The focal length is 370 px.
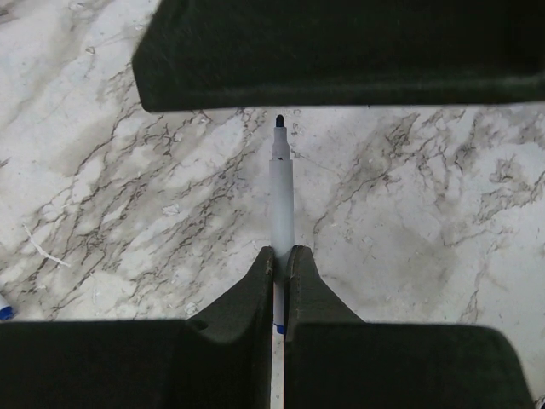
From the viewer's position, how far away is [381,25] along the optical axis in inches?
2.44

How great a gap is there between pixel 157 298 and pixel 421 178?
21.0 cm

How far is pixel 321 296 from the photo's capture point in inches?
3.57

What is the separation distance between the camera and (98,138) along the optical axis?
27.6 centimetres

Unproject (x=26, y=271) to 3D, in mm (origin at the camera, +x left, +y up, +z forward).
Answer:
(155, -43, 246)

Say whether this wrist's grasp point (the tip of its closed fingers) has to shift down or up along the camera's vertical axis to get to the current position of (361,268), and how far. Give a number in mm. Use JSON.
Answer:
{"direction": "down", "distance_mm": 25}

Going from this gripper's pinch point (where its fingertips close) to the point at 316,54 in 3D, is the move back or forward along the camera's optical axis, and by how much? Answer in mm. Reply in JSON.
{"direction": "back", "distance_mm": 81}

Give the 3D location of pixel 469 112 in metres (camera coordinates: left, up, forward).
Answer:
(-0.168, 0.078, 0.302)

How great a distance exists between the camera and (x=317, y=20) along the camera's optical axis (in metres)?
0.066

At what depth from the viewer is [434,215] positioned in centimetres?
27.2

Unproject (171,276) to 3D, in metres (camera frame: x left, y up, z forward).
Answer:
(0.066, -0.048, 0.249)

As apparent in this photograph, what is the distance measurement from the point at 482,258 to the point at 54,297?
0.296m

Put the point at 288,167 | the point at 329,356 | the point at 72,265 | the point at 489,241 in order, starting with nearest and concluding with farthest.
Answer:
the point at 329,356
the point at 288,167
the point at 72,265
the point at 489,241

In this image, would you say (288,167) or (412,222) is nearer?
(288,167)

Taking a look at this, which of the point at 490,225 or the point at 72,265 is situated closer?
the point at 72,265

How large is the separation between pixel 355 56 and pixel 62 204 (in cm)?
25.1

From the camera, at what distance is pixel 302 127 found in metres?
0.288

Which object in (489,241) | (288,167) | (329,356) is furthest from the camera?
(489,241)

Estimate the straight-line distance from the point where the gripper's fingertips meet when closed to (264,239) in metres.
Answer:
0.112

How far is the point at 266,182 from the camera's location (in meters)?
0.273

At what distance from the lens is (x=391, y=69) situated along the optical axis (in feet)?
0.199

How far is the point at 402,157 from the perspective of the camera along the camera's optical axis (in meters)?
0.285

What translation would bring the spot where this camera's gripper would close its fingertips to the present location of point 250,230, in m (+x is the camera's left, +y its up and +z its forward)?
(0.020, 0.002, 0.112)

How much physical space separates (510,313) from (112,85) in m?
0.340

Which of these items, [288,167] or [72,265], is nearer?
[288,167]

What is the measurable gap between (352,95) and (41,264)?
251 mm

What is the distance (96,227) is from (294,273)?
0.192 metres
